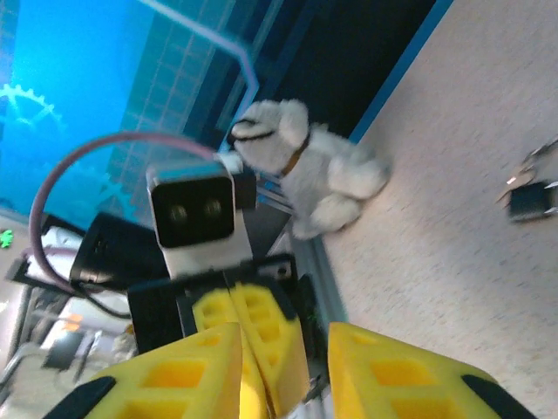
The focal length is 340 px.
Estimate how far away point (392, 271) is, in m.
0.409
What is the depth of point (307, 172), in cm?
50.2
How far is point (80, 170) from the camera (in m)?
0.695
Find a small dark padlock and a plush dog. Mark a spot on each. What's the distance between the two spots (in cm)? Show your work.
Small dark padlock: pixel (532, 201), depth ~ 27.3 cm
Plush dog: pixel (326, 174), depth ~ 49.9 cm
Gap across the image ~ 14.4 cm
Depth gap = 49.9 - 27.3 = 22.6 cm
Straight-line distance = sqrt(gap across the image**2 + depth gap**2) = sqrt(14.4**2 + 22.6**2) = 26.8 cm
